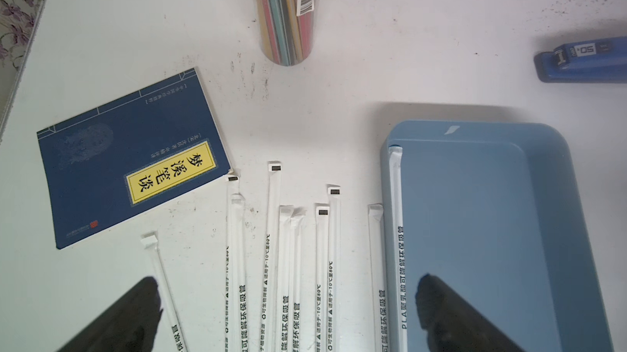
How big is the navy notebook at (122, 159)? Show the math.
Physical size ≈ 18.3 cm
Edges: (49, 190), (214, 122)
Size in pixels = √((214 - 49)² + (190 - 122)²) = 178 px
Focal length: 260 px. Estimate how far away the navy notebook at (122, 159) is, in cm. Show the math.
Distance = focal length · physical size / size in pixels = 260 · 18.3 / 178 = 26.7 cm
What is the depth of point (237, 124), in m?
0.304
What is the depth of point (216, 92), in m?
0.312
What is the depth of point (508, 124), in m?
0.274
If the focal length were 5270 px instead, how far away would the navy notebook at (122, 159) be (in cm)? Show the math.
Distance = focal length · physical size / size in pixels = 5270 · 18.3 / 178 = 541.8 cm
